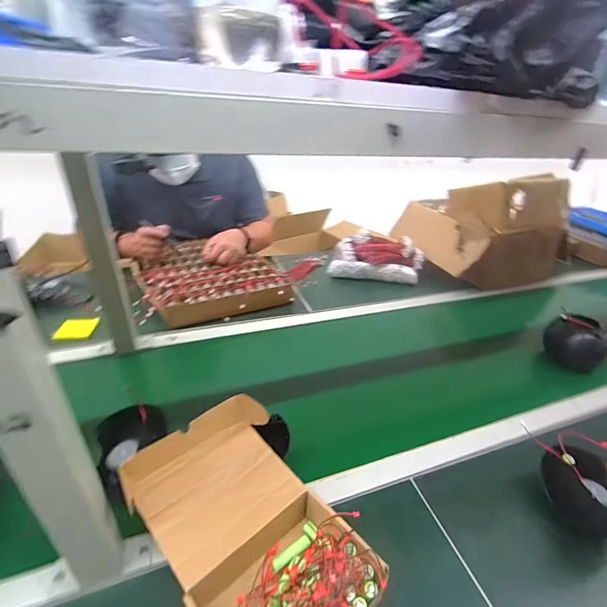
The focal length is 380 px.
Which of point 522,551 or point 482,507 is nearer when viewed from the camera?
point 522,551

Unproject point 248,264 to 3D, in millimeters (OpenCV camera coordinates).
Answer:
(-148, -107, 1063)

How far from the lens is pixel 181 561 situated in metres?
0.41

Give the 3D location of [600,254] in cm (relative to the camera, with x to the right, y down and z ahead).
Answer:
(109.7, -18.2, 128.7)

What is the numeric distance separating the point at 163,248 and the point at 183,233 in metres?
0.21

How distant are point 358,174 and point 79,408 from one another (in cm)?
155.8

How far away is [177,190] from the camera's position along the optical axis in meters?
1.15

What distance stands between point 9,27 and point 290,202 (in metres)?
1.80

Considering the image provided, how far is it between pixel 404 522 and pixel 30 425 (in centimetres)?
43.6

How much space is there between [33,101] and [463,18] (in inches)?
13.14

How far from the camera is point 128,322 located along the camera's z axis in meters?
0.79

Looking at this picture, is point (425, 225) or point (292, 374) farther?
point (425, 225)

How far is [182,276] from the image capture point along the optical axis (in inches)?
38.38

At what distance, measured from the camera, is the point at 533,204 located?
104.0 centimetres

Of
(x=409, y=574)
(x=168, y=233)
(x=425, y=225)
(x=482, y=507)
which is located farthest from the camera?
(x=425, y=225)

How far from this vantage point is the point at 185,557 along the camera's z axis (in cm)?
40.9

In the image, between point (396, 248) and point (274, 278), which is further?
point (396, 248)

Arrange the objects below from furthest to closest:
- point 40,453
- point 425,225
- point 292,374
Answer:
point 425,225
point 292,374
point 40,453

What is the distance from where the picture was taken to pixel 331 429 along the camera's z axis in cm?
86.6

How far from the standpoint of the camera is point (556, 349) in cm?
77.5

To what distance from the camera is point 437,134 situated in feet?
1.16

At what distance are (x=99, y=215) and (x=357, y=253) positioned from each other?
68.7 cm

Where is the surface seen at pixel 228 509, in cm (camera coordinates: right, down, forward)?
(-8.7, 24.6, 45.4)
